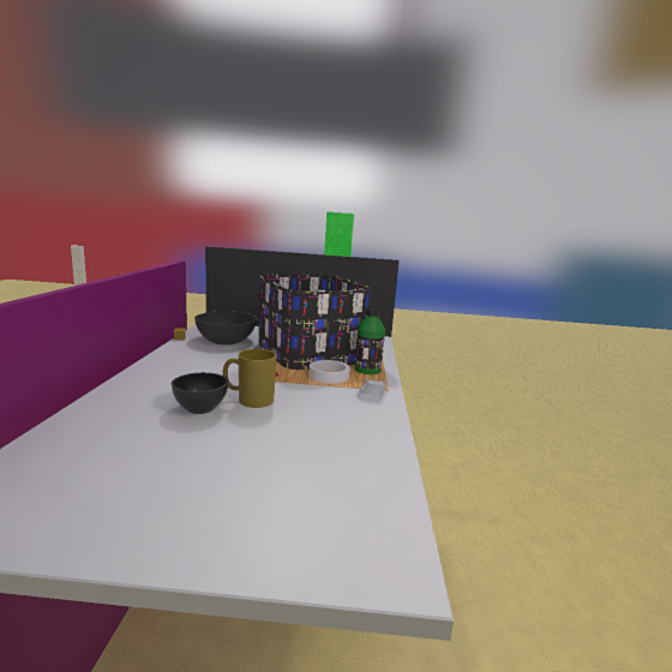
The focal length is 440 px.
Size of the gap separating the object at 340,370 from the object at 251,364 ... 5.3 inches
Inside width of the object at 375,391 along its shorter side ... 1.5 inches
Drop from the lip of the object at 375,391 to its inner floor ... 0.3 inches
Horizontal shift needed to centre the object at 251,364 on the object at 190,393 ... 4.3 inches
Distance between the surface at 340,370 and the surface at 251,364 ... 11.7 inches
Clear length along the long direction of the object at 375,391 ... 3.2 inches
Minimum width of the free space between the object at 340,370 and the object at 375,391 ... 1.9 inches
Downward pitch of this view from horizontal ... 15 degrees
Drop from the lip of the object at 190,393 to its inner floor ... 1.9 inches
